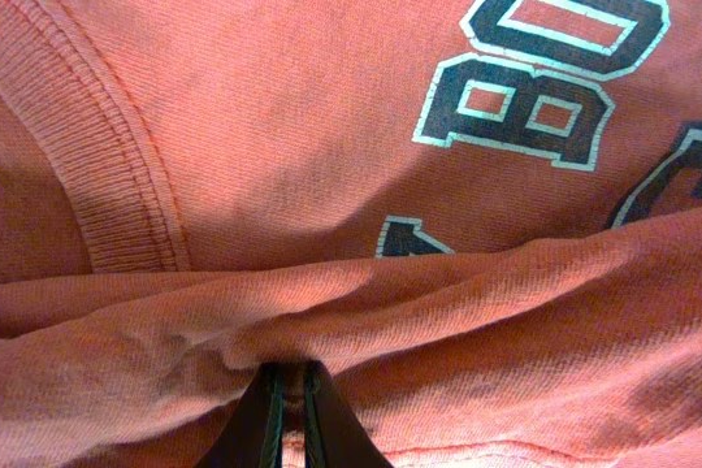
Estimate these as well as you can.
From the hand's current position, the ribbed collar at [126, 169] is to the left.
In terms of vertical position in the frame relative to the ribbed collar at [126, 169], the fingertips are further down.
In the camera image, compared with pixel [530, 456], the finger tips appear higher.
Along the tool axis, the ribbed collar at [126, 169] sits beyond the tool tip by 12 millimeters.
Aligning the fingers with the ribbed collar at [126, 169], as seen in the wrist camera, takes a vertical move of 46 millimeters up.
